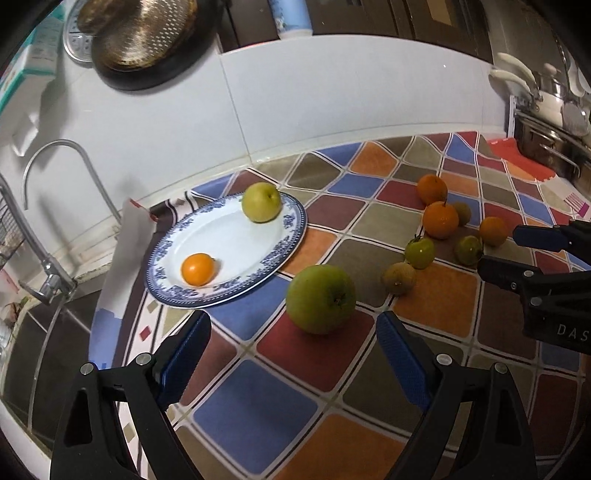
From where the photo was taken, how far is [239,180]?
0.35 metres

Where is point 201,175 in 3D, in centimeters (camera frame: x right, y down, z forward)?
(-16.0, -13.3, 36.0)

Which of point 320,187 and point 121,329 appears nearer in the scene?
point 121,329

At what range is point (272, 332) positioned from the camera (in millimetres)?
173

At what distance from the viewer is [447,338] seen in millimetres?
131

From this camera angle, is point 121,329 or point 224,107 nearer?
point 121,329

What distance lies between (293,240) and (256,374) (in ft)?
0.44

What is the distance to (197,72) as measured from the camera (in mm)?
248

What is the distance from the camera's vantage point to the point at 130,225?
0.943 feet

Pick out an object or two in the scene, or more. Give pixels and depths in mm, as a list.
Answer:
- checkered mat (254, 413): 124 mm
- blue-rimmed plate (284, 243): 236 mm
- large green apple (320, 298): 141 mm

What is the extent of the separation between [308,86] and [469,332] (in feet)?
1.27

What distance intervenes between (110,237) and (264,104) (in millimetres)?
403

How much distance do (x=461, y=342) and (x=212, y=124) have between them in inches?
16.42

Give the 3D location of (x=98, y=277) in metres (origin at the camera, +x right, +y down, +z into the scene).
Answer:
(-0.397, 0.055, 0.335)

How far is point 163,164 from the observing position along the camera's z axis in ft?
1.08

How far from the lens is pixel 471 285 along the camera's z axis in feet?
0.51

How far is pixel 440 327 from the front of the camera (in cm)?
13.9

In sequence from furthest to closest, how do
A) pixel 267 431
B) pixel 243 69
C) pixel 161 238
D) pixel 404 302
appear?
pixel 161 238
pixel 243 69
pixel 404 302
pixel 267 431
